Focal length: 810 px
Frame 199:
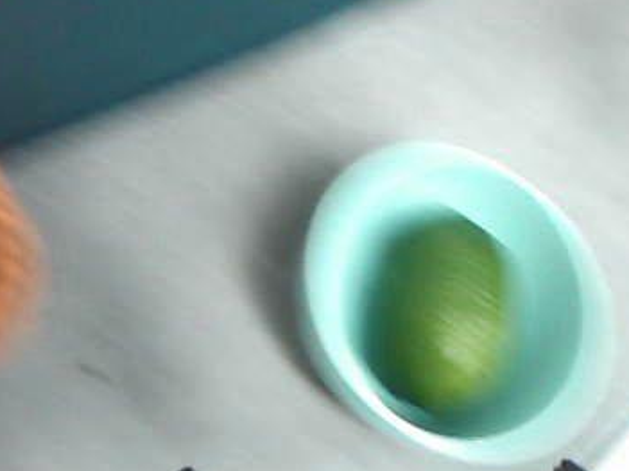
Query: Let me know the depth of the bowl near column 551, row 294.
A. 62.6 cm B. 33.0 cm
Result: B. 33.0 cm
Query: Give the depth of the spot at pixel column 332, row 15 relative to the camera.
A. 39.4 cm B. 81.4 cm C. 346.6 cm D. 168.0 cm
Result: A. 39.4 cm
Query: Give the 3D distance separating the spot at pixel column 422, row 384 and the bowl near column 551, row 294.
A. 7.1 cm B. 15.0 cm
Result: A. 7.1 cm
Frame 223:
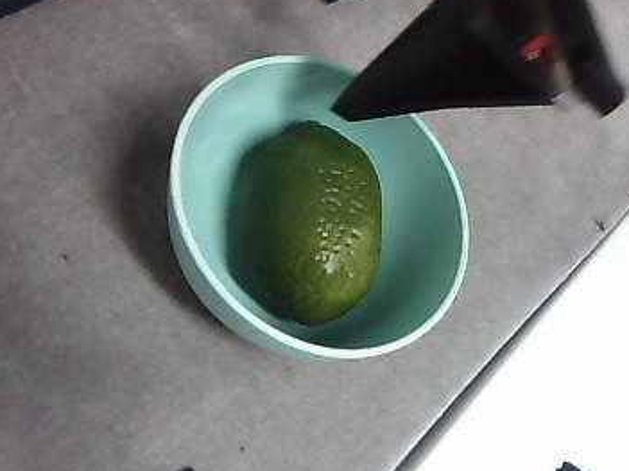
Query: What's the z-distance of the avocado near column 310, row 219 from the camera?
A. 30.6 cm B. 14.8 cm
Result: A. 30.6 cm
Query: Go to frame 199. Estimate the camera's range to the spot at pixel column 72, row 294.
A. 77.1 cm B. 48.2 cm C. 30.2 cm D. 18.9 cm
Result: C. 30.2 cm
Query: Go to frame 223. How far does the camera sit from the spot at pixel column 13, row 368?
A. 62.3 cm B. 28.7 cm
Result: B. 28.7 cm
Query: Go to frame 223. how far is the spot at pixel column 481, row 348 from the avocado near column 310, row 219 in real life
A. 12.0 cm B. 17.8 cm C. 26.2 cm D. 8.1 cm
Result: A. 12.0 cm
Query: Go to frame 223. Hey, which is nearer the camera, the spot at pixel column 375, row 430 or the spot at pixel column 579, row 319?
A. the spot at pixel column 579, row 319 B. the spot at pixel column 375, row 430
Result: B. the spot at pixel column 375, row 430
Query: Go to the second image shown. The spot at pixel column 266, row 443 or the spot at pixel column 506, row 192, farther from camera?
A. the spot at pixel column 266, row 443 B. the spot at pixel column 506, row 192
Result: B. the spot at pixel column 506, row 192
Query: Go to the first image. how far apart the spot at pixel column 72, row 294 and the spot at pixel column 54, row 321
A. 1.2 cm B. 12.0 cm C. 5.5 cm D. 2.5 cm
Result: A. 1.2 cm
